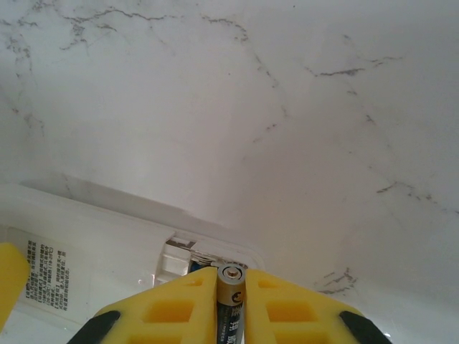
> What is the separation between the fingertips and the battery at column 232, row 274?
Roughly 0.3 in.
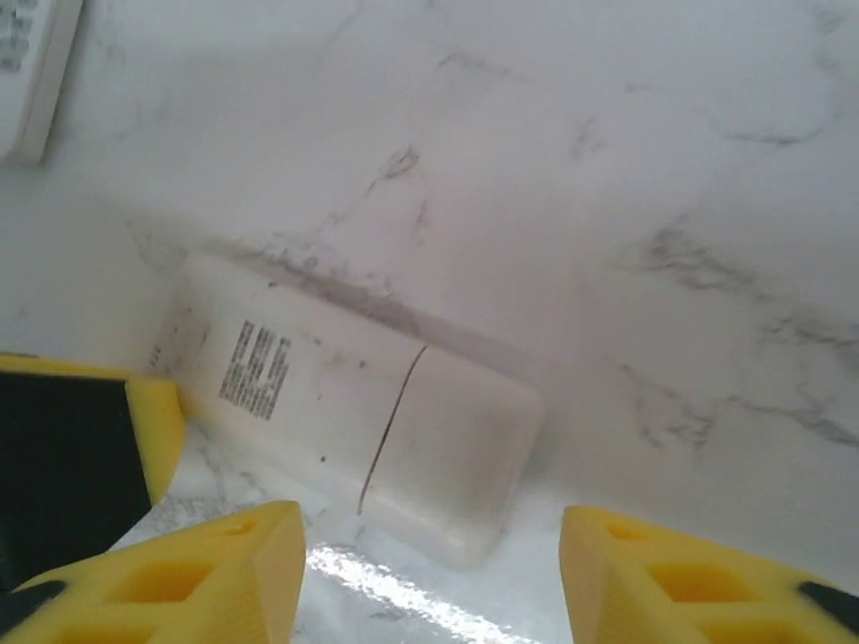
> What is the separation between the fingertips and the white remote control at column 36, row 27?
Roughly 10.0 in.
